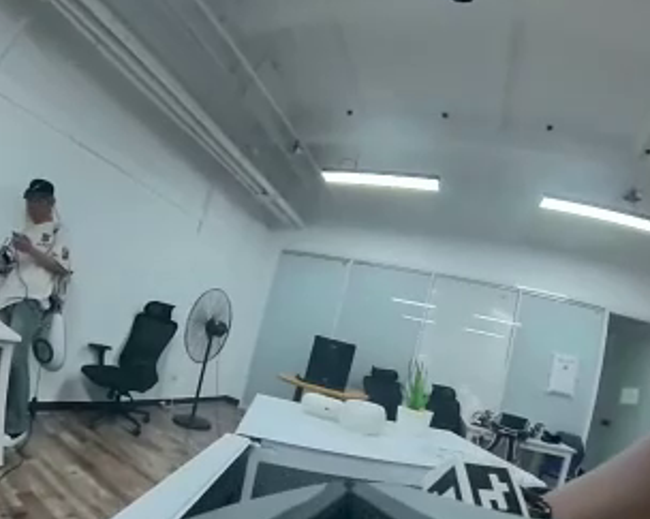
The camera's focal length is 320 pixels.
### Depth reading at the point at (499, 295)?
12.9ft

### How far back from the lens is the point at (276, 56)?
11.4ft

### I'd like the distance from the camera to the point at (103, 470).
5.5ft

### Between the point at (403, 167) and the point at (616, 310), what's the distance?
11.8ft

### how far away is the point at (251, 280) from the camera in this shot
15.8ft

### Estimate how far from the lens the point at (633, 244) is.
11.3ft

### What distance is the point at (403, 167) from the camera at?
15.1ft

